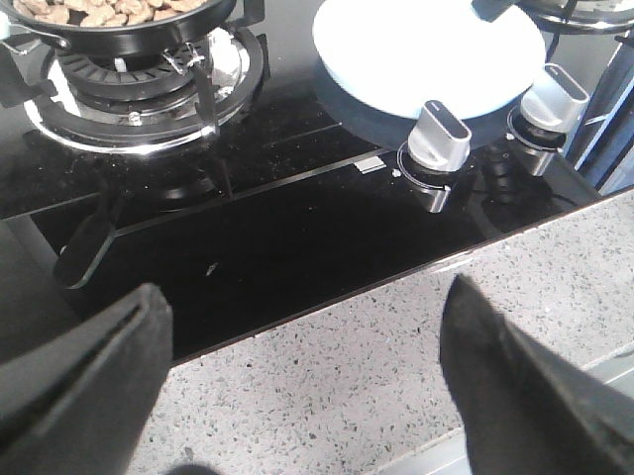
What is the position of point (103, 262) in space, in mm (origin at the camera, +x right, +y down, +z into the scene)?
(-126, 28, 287)

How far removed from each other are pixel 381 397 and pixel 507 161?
7.40 inches

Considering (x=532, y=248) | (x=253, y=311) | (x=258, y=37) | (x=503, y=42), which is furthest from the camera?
(x=258, y=37)

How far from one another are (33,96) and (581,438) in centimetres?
38.5

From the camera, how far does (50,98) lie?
13.75 inches

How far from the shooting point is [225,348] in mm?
261

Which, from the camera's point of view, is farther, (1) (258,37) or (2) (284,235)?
(1) (258,37)

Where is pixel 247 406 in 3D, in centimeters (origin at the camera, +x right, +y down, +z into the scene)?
(-3.5, 9.5, 24.4)

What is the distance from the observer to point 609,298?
279 mm

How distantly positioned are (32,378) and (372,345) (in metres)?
0.214

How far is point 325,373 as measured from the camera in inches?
10.03

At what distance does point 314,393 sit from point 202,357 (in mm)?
62

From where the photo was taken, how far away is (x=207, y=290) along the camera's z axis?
0.278 m

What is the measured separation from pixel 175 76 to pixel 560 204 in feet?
0.901

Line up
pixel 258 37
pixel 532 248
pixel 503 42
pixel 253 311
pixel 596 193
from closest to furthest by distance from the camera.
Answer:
pixel 253 311
pixel 532 248
pixel 596 193
pixel 503 42
pixel 258 37

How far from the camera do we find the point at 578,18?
436 mm

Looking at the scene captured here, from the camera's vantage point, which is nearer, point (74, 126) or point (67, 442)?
point (67, 442)

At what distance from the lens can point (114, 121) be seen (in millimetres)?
344

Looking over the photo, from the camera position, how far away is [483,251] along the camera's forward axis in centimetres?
30.0

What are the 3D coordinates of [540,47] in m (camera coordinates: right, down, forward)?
(0.168, -0.126, 0.369)

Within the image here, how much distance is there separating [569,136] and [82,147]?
345 millimetres

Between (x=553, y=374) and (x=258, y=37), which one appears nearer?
(x=553, y=374)

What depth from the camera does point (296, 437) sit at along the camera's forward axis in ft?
0.773
